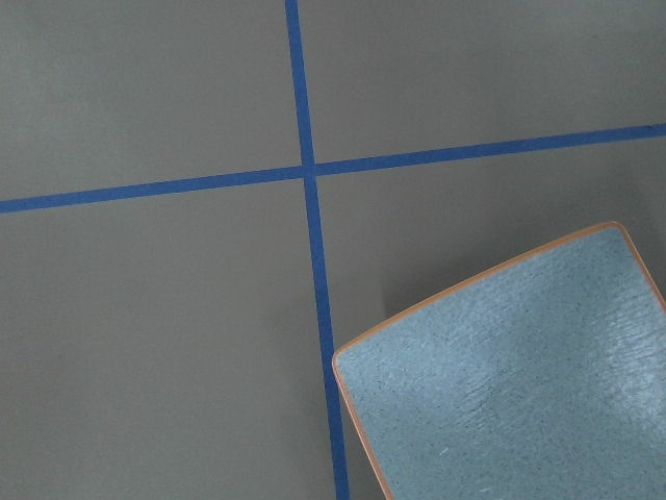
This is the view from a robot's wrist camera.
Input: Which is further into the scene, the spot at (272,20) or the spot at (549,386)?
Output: the spot at (272,20)
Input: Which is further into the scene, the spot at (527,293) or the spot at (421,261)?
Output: the spot at (421,261)
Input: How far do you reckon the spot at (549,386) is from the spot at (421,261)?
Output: Estimated: 4.9 inches.
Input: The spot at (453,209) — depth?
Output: The spot at (453,209) sits about 14.8 inches away.
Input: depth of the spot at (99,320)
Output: The depth is 14.9 inches.
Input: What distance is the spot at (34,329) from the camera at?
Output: It's roughly 14.9 inches from the lens.
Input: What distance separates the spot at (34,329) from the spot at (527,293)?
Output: Just about 14.5 inches.
